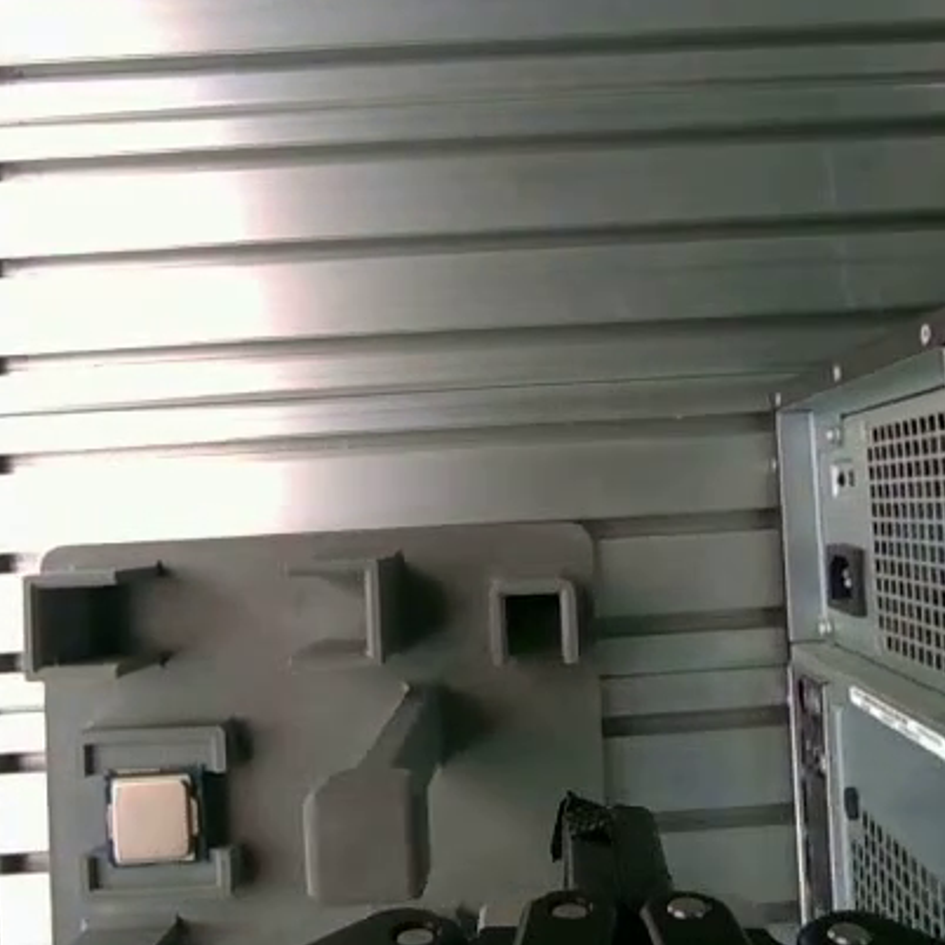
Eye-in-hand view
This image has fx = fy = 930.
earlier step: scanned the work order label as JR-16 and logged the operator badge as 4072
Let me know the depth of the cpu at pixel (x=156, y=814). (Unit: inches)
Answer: 13.8 in.
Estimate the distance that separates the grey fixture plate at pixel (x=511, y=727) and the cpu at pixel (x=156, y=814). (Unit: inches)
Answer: 5.4 in.
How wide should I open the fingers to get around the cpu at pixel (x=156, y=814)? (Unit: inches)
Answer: 1.3 in.
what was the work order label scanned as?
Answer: it was JR-16
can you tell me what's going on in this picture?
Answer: a robot gripper is over a slotted work surface with a grey fixture holding a computer chip, next to an open-looking computer case on the right.
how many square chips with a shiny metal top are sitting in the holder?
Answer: just one
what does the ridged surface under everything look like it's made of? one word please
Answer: metal
